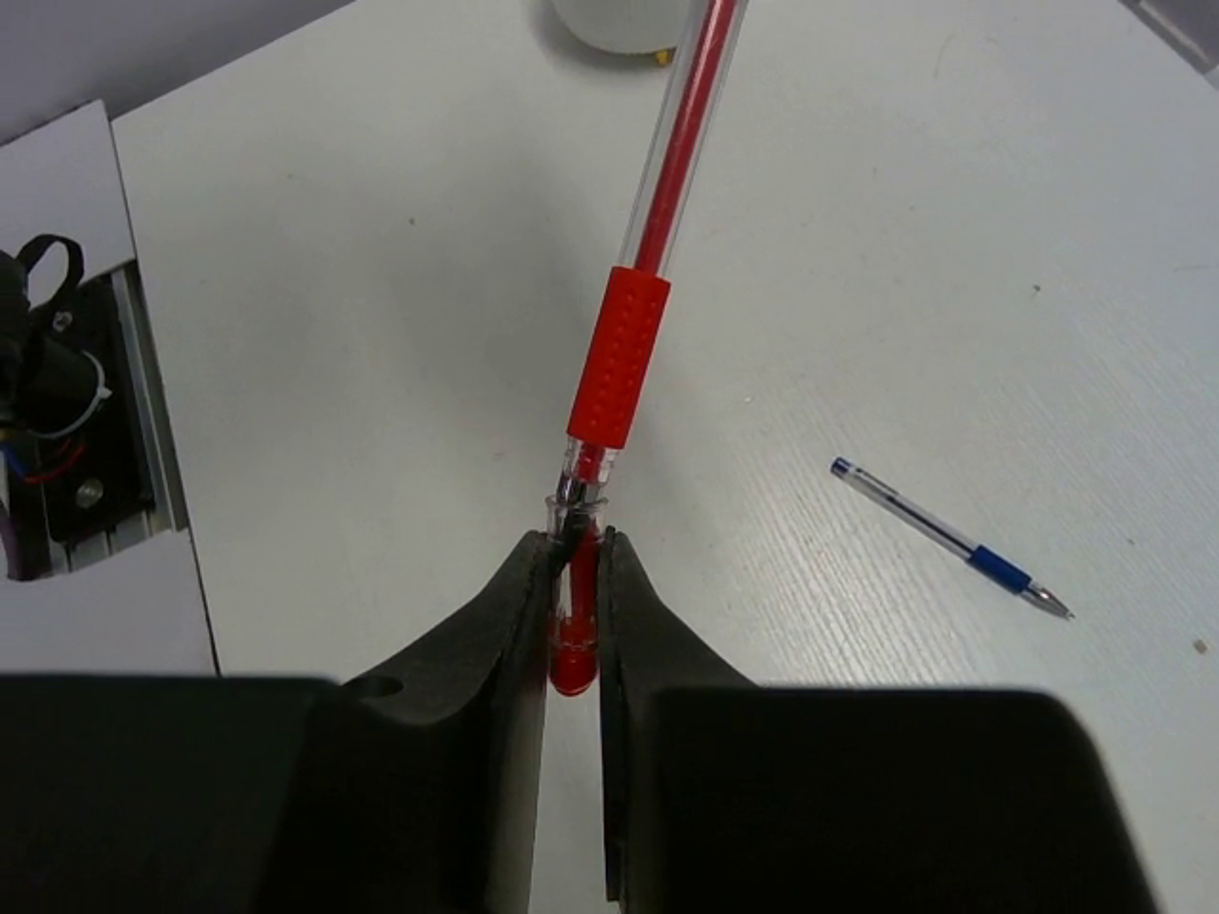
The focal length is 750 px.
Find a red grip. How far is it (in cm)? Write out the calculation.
Pixel: (633, 305)
Endpoints: (594, 444), (642, 274)
Size in pixels = √((642 − 594)² + (444 − 274)²) = 177 px
Actual size ≈ 2.8 cm
Distance from the camera = focal length × actual size / size in pixels = 750 × 2.8 / 177 = 11.9 cm
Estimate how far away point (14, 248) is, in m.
0.59
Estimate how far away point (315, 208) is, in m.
0.55
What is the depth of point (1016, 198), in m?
0.45
